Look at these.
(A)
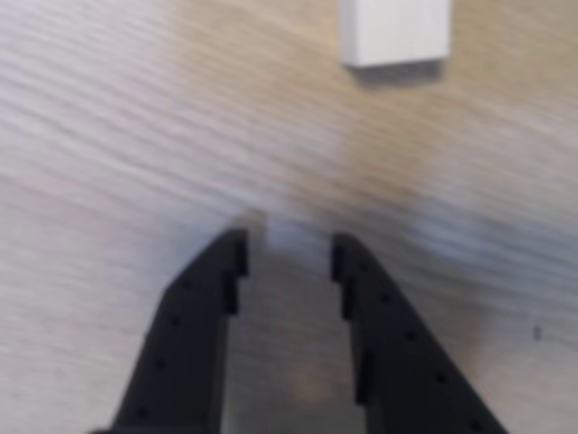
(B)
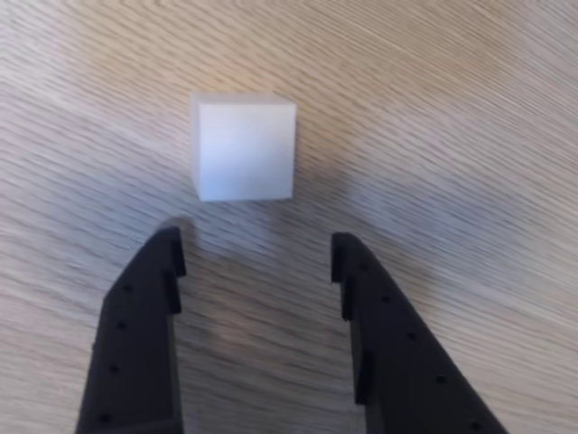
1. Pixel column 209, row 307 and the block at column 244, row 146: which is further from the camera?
pixel column 209, row 307
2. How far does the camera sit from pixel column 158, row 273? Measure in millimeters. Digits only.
102
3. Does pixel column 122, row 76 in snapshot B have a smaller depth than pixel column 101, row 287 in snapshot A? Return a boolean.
True
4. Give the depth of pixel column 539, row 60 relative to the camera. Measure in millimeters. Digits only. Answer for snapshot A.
128
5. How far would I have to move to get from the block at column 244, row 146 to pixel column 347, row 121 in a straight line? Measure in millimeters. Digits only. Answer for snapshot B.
52
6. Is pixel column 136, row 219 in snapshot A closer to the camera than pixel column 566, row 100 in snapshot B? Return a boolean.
True
